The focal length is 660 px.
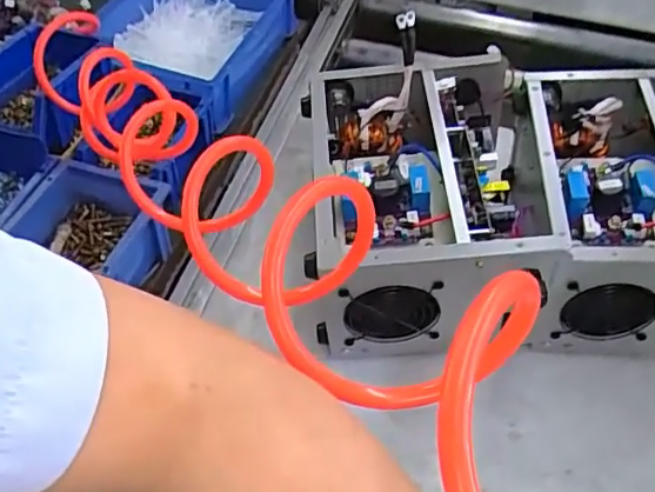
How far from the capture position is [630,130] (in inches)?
26.89

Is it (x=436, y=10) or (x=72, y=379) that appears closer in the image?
(x=72, y=379)

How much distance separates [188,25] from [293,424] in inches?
32.74

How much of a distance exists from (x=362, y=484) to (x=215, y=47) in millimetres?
783

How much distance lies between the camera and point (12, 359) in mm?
174

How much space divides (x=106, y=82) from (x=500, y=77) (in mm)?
411

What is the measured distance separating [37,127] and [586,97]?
1.953 feet

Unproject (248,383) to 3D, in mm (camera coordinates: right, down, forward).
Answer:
(-24, 43, 206)

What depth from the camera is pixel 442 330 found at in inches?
24.81

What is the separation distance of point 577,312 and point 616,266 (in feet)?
0.216

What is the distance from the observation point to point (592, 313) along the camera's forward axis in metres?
0.620

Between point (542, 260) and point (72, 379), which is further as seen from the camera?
point (542, 260)

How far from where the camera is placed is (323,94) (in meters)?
0.735

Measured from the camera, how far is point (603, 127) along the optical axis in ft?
2.297

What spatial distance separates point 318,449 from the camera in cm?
20.9

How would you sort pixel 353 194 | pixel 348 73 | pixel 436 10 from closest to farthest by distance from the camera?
pixel 353 194, pixel 348 73, pixel 436 10

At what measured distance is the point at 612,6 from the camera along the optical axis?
113.4 cm

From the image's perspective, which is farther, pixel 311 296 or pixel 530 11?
pixel 530 11

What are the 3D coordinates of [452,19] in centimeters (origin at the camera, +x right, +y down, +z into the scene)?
(21.0, -37.9, 112.9)

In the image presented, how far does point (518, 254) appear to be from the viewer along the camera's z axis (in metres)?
0.550

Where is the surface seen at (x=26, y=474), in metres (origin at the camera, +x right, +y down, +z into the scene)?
(-0.082, 0.062, 0.180)

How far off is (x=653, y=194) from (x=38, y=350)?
1.949 feet

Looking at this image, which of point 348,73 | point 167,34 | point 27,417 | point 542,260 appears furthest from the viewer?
point 167,34
